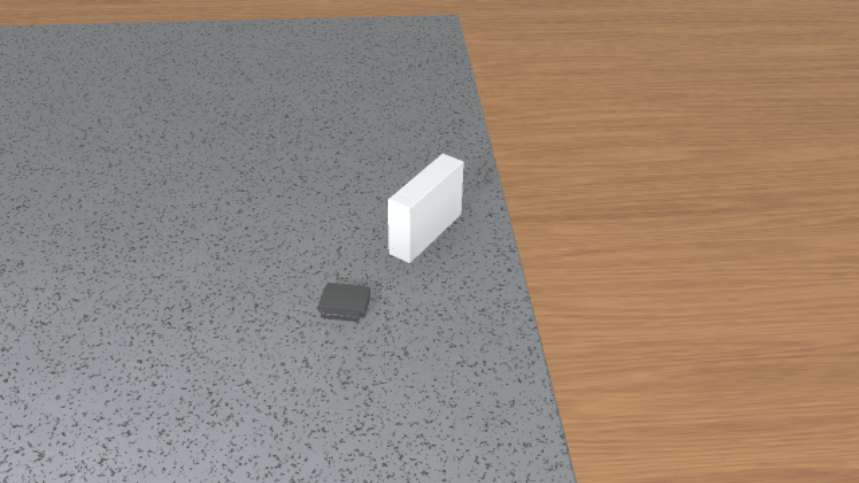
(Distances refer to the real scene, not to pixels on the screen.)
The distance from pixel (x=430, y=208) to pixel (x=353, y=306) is 11.1 centimetres.
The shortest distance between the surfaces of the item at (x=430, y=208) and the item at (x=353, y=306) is 4.9 centimetres.
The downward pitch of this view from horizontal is 40°.
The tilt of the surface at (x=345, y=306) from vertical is 84°.
